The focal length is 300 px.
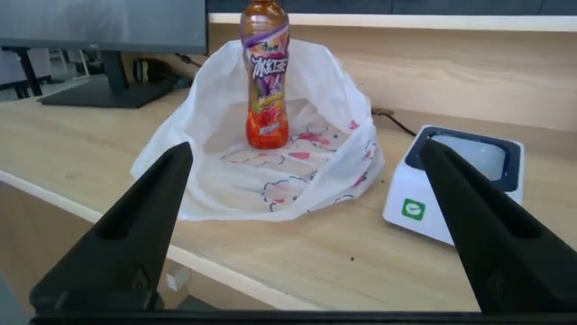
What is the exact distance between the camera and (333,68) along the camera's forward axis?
444mm

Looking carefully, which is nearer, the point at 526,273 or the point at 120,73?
the point at 526,273

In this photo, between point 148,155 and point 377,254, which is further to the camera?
point 148,155

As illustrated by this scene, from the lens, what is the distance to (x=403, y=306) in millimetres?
221

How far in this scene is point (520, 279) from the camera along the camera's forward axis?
0.07 metres

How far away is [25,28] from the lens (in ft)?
2.13

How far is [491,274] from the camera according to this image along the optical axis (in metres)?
0.08

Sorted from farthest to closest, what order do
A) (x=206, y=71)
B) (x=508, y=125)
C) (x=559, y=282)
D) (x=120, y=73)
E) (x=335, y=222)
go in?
1. (x=120, y=73)
2. (x=508, y=125)
3. (x=206, y=71)
4. (x=335, y=222)
5. (x=559, y=282)

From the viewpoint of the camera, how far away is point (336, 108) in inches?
18.23

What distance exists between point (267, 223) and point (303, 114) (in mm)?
261

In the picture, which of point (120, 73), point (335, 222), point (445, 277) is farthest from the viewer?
point (120, 73)

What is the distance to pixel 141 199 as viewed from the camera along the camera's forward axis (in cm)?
9.0

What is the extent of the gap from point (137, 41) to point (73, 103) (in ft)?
0.65

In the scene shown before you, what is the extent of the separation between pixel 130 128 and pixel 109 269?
1.731ft

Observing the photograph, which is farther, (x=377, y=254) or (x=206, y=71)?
(x=206, y=71)

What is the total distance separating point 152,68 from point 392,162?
2.318ft

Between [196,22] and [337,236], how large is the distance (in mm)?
540

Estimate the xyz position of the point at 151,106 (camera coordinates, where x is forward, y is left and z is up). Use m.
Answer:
(0.630, 0.292, 0.122)

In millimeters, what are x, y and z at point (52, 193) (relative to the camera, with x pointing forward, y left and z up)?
(357, 287, -37)

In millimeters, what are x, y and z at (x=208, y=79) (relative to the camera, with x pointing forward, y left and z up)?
(432, 115, 123)

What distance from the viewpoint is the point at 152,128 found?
527 millimetres

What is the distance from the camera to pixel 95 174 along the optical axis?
39.3 cm

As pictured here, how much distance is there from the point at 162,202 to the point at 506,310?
0.10 meters
